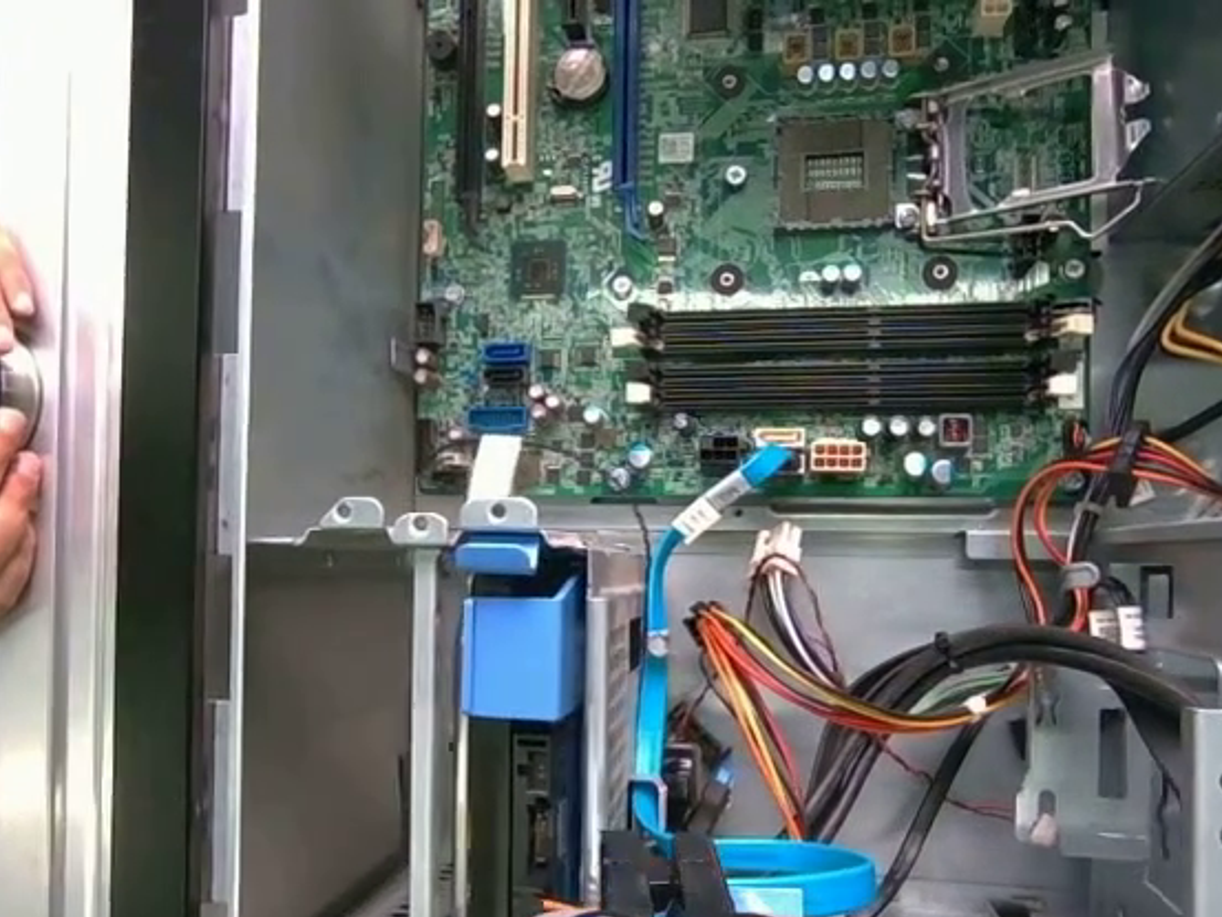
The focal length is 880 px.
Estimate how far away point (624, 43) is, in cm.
32.4
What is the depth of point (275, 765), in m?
0.245
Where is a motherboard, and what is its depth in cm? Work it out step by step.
Location: (732, 226)
Opposite edges: (423, 250), (1090, 250)
Apparent size = 1090 − 423 = 667 px
Physical size ≈ 24.3 cm
Depth = focal length × physical size / apparent size = 880 × 24.3 / 667 = 32.1 cm
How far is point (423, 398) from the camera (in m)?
0.344
